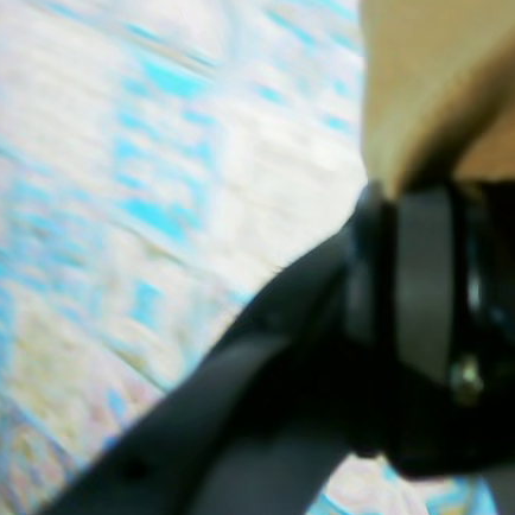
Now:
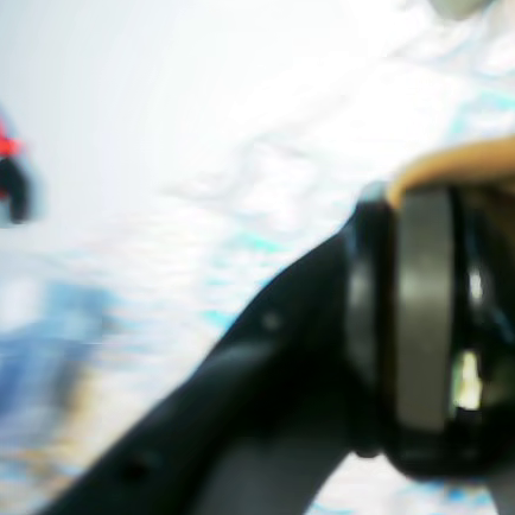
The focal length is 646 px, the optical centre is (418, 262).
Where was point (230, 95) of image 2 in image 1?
out of view
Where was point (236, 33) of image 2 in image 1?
out of view
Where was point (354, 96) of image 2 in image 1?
out of view
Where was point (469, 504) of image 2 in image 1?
out of view
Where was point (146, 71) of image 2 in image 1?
out of view
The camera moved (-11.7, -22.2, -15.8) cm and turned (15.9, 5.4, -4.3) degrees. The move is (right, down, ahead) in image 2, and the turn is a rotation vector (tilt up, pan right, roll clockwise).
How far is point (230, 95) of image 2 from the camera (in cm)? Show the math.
Same point in image 1: out of view, so can't triangulate
Depth by eye ≈ 60.5 cm
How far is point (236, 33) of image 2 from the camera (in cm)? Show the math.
Same point in image 1: out of view, so can't triangulate
Depth by eye ≈ 61.4 cm
